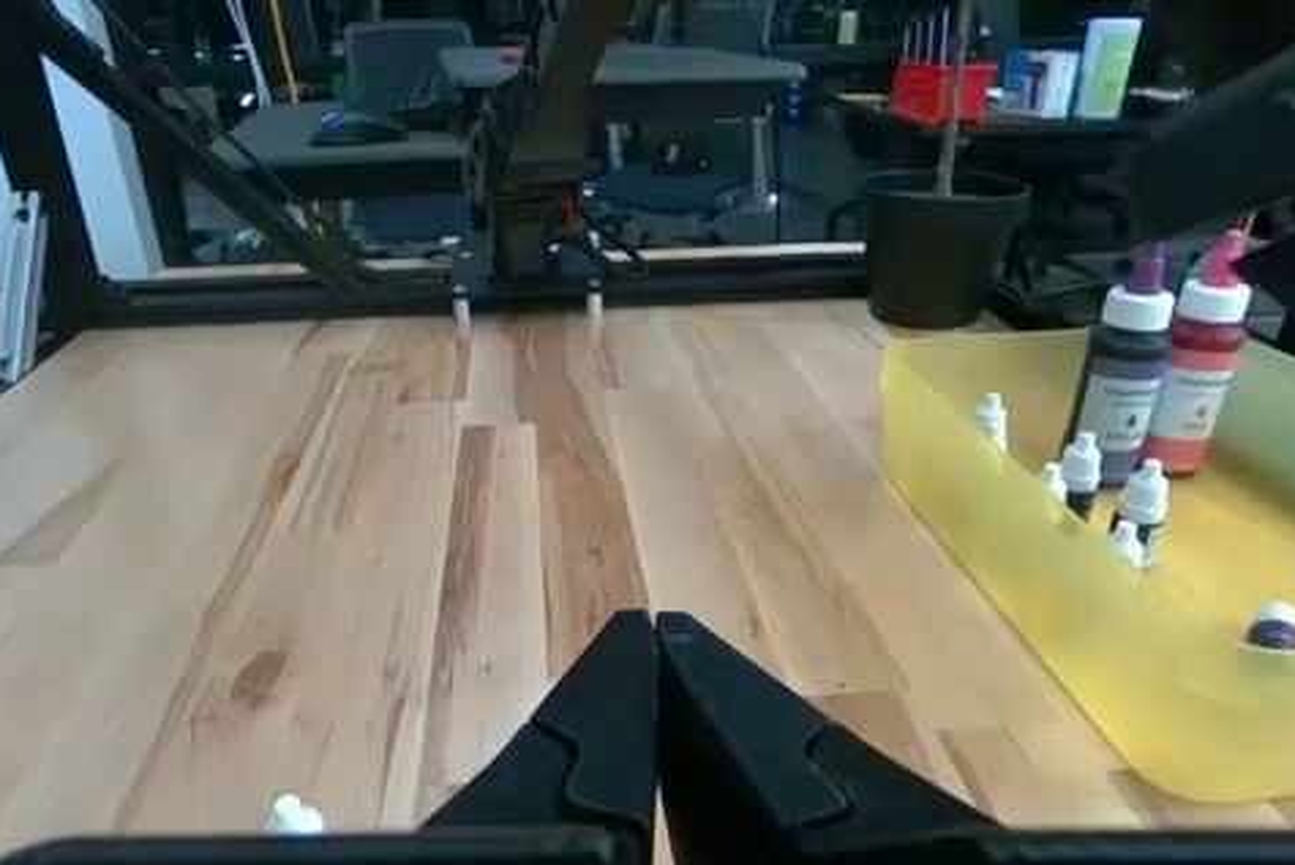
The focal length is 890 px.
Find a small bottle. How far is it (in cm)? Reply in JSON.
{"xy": [1140, 508], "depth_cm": 37.0}
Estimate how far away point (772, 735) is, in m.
0.071
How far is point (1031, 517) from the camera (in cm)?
32.7
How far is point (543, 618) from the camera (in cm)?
37.1
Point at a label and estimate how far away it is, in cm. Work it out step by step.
Location: (1121, 380)
Endpoints: (1107, 454), (1129, 364)
Size in the image = sqrt((1129 - 1107)^2 + (454 - 364)^2) = 93 px
Physical size: about 4.5 cm
Depth = focal length * physical size / size in the image = 890 * 4.5 / 93 = 43.1 cm
